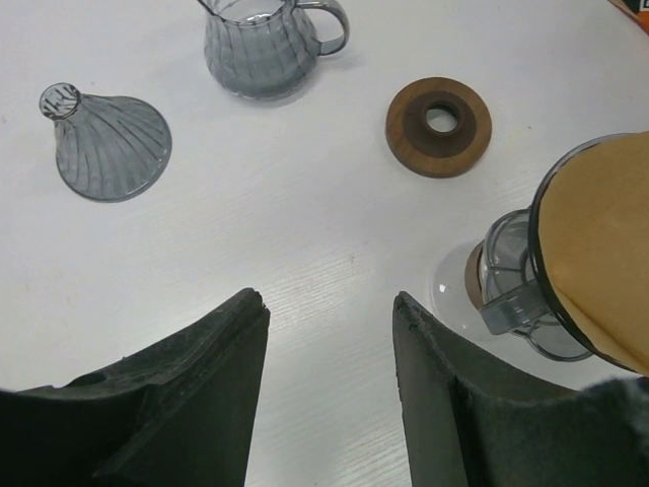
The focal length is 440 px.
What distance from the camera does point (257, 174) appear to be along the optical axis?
41.8 cm

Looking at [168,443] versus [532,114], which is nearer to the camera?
[168,443]

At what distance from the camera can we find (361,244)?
0.399 metres

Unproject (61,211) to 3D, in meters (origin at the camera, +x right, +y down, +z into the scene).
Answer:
(-0.243, -0.030, 0.415)

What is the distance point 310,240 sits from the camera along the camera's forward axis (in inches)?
15.79

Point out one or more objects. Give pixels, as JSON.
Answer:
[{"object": "smoky ribbed glass cone", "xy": [105, 142]}]

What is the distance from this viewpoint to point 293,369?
14.79 inches

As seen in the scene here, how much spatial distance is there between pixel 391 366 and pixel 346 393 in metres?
0.045

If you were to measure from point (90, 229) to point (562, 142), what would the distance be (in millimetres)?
453

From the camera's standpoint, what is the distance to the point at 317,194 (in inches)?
16.19

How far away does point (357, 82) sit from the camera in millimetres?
436

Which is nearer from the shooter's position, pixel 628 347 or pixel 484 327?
pixel 628 347

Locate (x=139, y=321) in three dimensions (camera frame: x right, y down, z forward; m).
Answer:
(-0.162, 0.068, 0.389)

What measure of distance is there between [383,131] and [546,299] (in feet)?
0.943

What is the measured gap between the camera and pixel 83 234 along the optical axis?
1.342ft

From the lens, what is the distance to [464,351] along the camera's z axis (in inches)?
3.57

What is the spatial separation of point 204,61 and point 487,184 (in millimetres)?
304

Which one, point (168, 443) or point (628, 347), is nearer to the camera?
point (168, 443)
